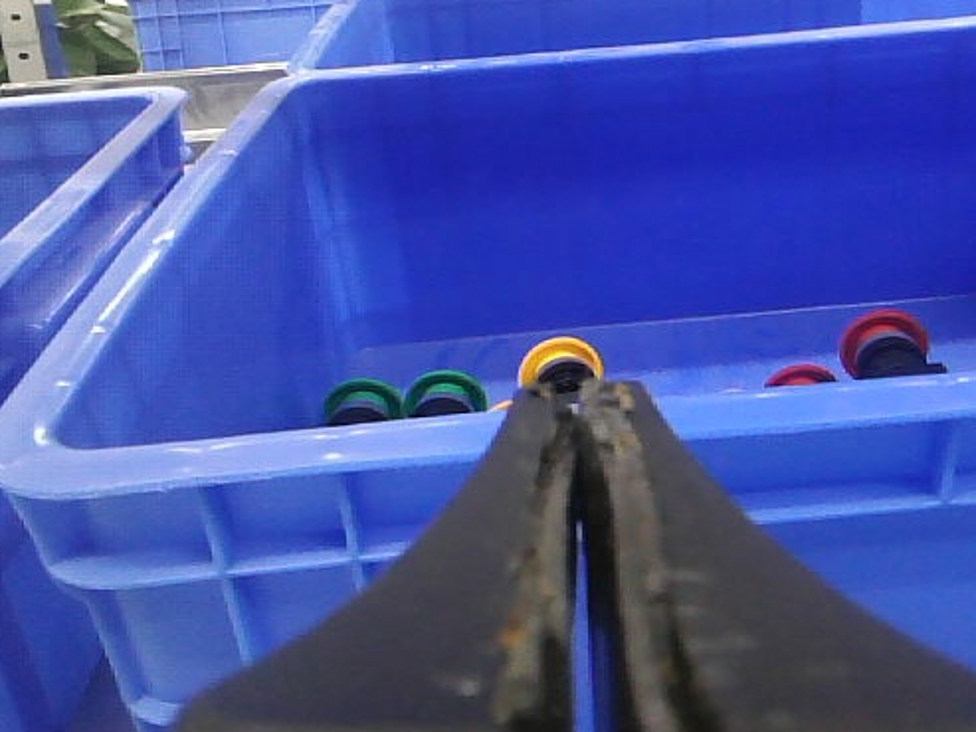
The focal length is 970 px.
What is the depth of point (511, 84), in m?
0.488
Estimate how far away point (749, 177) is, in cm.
51.7
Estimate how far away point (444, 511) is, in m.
0.087
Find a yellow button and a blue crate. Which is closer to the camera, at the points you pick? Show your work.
Yellow button: at (557, 363), depth ≈ 42.5 cm
Blue crate: at (238, 459), depth ≈ 20.5 cm
Comparison: 20.5 < 42.5
Closer to the camera: blue crate
